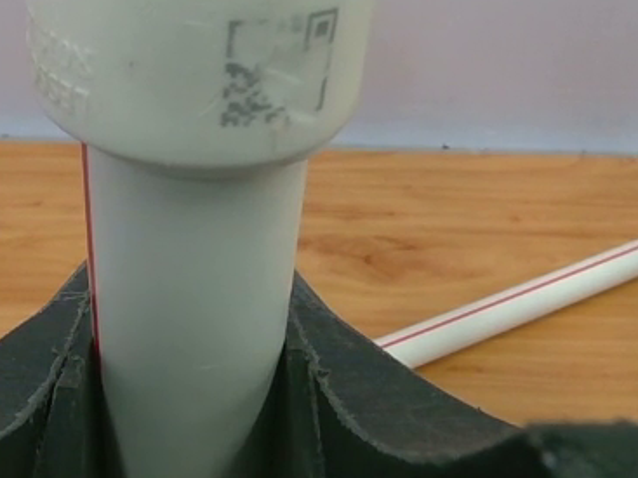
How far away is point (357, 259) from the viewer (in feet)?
1.96

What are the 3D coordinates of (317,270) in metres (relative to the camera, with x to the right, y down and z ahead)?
(-0.004, 0.023, 0.582)

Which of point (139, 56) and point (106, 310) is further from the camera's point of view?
point (106, 310)

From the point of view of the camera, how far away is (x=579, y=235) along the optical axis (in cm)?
65.4

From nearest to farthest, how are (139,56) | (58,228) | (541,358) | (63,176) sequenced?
(139,56), (541,358), (58,228), (63,176)

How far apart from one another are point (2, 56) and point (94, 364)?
0.63 meters

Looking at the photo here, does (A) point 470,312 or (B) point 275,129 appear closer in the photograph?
(B) point 275,129

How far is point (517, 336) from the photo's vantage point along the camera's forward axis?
553 millimetres

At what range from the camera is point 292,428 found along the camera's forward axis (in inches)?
3.65

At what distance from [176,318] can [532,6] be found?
2.189 feet

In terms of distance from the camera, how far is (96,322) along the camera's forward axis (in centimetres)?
9.3

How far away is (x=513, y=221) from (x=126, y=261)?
608 millimetres

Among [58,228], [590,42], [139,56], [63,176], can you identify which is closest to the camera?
[139,56]

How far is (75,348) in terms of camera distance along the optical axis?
93 millimetres

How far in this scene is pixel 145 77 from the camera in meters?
0.06

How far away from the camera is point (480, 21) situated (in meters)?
0.68

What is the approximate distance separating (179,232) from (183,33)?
23 millimetres

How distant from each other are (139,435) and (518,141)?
2.348ft

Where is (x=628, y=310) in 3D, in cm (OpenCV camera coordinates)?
(21.9, 5.0, 58.9)

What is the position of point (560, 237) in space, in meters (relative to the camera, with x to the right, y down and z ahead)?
(0.191, -0.003, 0.649)

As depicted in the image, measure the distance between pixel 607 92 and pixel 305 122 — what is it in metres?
0.74

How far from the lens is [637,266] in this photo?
0.60m

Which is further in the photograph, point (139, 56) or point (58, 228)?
point (58, 228)
